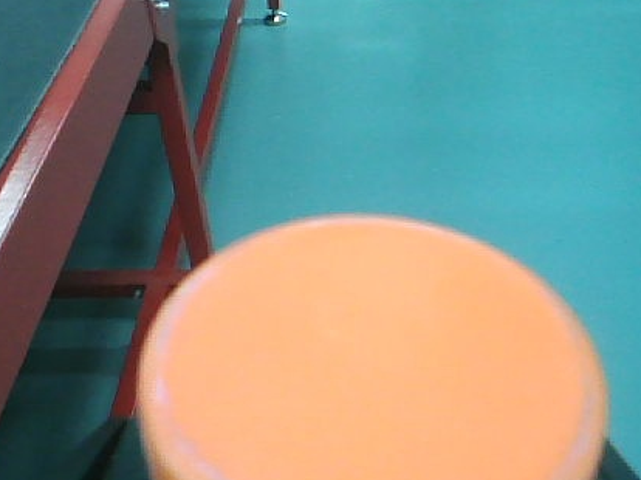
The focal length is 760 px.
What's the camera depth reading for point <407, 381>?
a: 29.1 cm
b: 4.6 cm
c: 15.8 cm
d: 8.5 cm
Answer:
d
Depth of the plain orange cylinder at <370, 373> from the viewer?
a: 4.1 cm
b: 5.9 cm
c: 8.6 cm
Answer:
c
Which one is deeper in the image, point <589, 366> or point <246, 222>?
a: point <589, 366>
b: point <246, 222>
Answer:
b
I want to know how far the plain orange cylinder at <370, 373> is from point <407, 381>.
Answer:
0.4 cm
